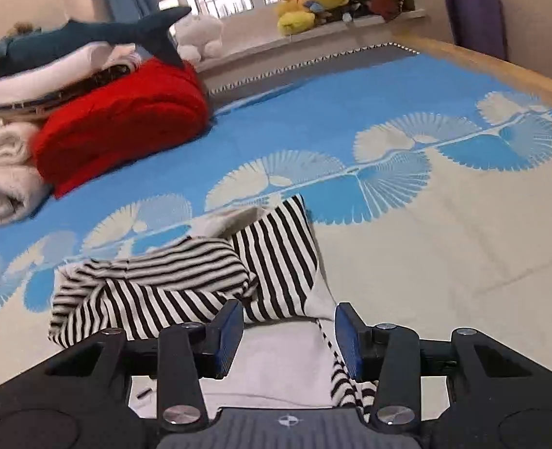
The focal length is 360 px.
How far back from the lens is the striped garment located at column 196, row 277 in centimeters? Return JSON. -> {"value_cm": 45.7}
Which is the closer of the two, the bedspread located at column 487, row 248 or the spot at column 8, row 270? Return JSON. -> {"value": "bedspread located at column 487, row 248"}
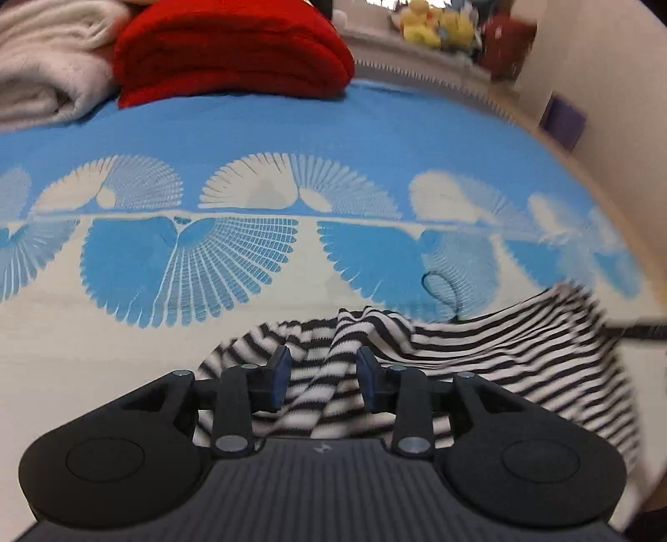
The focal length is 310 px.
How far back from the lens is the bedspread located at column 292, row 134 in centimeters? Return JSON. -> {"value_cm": 52.7}
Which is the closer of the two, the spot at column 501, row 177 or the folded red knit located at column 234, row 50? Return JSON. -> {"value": "folded red knit located at column 234, row 50"}
